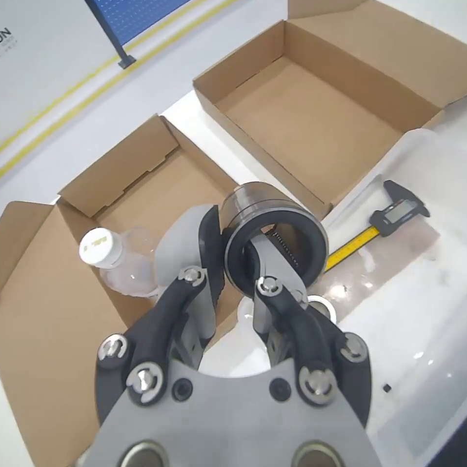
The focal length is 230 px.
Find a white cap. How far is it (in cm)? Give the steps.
Location: (102, 245)
Edge pixels: (81, 240), (120, 256)
Apparent span = √((120 - 81)² + (256 - 240)²) = 42 px
Actual span ≈ 3.3 cm
Distance = focal length × actual span / apparent span = 230 × 3.3 / 42 = 18.1 cm
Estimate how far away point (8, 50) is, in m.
1.430
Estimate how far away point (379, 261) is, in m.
0.303
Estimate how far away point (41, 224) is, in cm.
36.2
